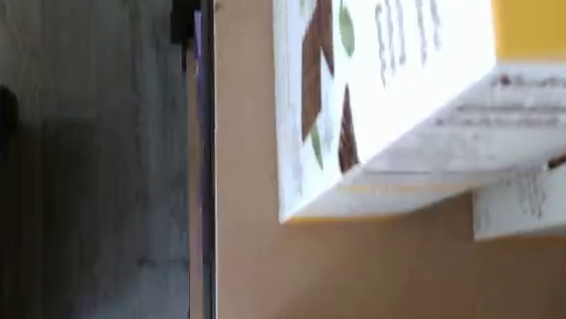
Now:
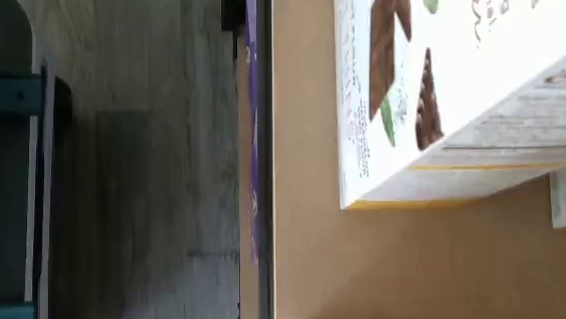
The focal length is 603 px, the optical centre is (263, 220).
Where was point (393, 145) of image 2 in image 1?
[321, 167]
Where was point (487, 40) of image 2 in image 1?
[391, 86]
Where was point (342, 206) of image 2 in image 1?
[281, 221]
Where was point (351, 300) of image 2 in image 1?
[289, 308]
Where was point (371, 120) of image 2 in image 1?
[303, 142]
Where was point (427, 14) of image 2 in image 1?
[346, 56]
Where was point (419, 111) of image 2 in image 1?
[341, 139]
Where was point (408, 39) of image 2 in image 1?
[332, 75]
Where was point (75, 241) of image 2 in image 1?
[21, 250]
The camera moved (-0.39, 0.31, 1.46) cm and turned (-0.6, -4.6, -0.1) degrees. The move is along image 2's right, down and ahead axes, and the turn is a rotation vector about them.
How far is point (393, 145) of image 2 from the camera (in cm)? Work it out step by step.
Match in image 1: (321, 167)
Lens distortion: small
Corrected for the turn = (321, 167) rotated by (0.6, 4.6, 0.1) degrees = (371, 160)
Parallax in x = 371 - 393 = -22 px
Pixels from centre = 371 - 263 = 108 px
Depth = (focal length × move right - pixels from centre × move ahead) / parallax = (603 × (-0.39) - 108 × 1.46) / (-22) = (-235.17 - 157.68) / (-22) = -392.85 / (-22) = 17.9 cm
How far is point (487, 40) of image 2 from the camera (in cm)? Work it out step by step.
Match in image 1: (391, 86)
Lens distortion: small
Corrected for the turn = (391, 86) rotated by (0.6, 4.6, 0.1) degrees = (443, 77)
Parallax in x = 443 - 487 = -44 px
Pixels from centre = 443 - 263 = 180 px
Depth = (focal length × move right - pixels from centre × move ahead) / parallax = (603 × (-0.39) - 180 × 1.46) / (-44) = (-235.17 - 262.8) / (-44) = -497.97 / (-44) = 11.3 cm
